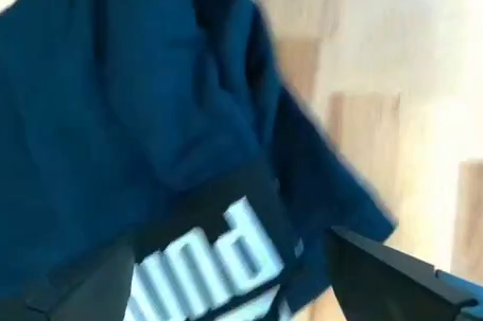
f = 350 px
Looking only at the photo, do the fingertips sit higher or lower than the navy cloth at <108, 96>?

lower

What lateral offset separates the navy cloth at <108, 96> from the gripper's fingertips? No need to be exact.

left by 48 mm

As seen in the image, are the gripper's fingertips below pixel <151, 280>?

no

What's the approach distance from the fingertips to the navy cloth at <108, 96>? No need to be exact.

50 mm

